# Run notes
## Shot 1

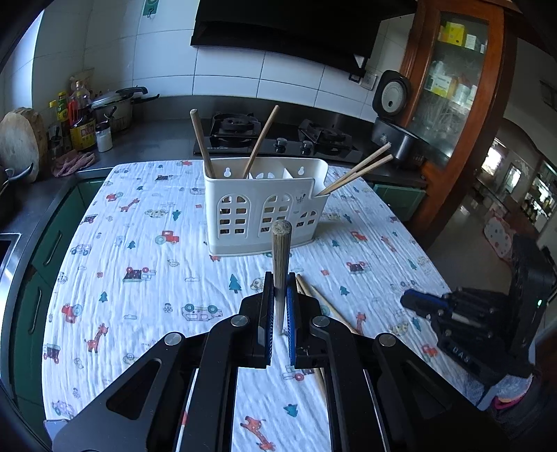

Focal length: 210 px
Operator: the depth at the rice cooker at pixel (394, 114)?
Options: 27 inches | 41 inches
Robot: 41 inches
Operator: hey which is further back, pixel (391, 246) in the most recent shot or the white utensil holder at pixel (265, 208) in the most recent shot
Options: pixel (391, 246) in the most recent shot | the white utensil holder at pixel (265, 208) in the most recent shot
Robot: pixel (391, 246) in the most recent shot
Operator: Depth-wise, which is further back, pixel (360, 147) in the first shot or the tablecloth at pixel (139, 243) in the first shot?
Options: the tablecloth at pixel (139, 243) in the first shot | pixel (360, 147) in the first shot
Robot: pixel (360, 147) in the first shot
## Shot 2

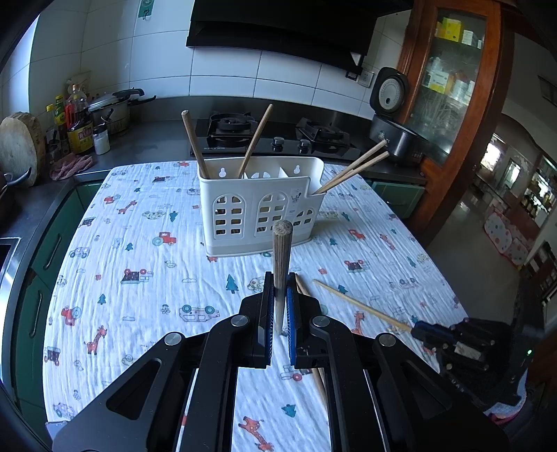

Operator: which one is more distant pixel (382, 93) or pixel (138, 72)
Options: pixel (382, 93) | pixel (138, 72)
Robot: pixel (382, 93)
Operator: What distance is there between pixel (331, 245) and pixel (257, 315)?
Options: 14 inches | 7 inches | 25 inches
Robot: 14 inches
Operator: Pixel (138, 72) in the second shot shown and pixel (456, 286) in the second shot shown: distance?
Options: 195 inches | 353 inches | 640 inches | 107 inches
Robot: 107 inches
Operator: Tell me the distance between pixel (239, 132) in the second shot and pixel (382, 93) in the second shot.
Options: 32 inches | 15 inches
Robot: 32 inches
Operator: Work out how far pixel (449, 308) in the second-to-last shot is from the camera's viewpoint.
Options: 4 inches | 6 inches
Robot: 6 inches
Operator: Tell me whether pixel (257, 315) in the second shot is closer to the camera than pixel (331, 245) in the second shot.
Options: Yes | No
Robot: Yes
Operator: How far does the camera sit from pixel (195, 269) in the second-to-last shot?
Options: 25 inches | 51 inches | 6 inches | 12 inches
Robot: 12 inches
